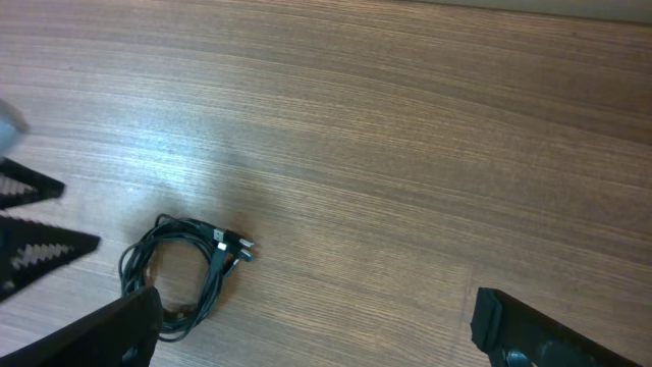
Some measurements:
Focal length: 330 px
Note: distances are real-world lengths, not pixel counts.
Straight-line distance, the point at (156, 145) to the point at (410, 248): 0.32 m.
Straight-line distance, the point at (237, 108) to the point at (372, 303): 0.26 m.
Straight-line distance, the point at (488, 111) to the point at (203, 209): 0.33 m.
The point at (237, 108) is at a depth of 0.39 m.
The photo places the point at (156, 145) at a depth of 0.40 m.
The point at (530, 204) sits 0.33 m from the camera.
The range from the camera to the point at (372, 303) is 0.33 m.
